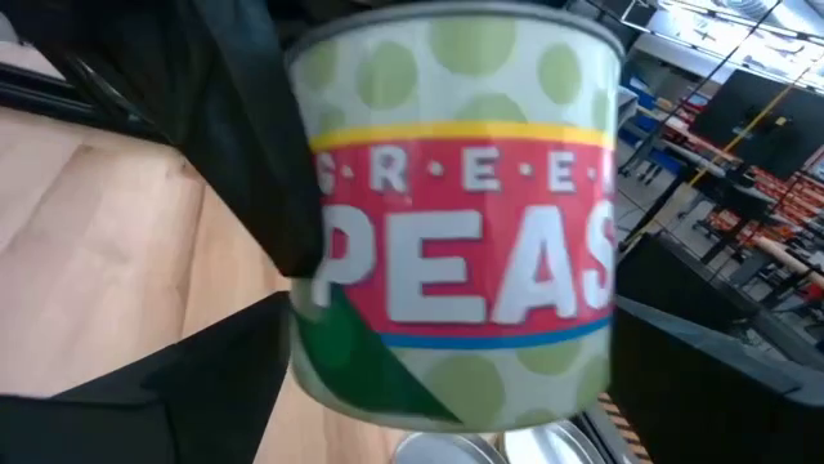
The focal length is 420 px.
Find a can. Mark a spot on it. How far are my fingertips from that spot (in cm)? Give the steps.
Where the fingertips would meet: pixel (450, 306), depth ≈ 10.9 cm
Can: pixel (456, 90), depth ≈ 5.5 cm
Forward = object depth − fingertip depth = 5.5 − 10.9 = -5.4 cm
Right of the fingertips ≈ -0.4 cm
Down from the fingertips ≈ -3.7 cm
Straight-line distance = √(forward² + right² + down²) = √((-5.4)² + (-0.4)² + (-3.7)²) = 6.6 cm
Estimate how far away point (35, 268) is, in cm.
33.7
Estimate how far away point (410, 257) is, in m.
0.059
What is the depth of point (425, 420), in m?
0.061
